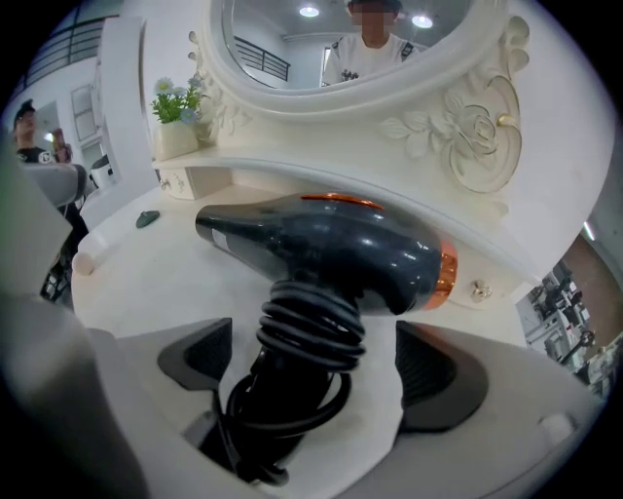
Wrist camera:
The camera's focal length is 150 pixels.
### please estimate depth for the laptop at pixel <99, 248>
Not in the image

